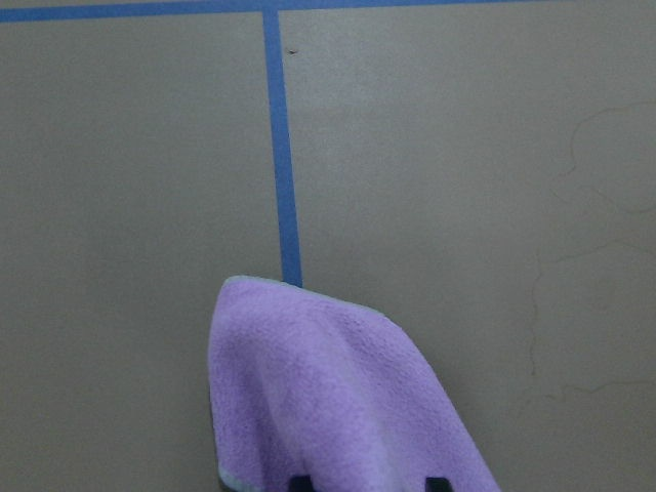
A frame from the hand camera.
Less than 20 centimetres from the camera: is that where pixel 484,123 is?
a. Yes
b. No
b.

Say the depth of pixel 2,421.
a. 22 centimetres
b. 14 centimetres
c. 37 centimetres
a.

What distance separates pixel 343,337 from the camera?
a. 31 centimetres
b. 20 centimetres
b.

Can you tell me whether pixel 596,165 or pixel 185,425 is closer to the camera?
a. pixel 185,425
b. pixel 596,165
a.

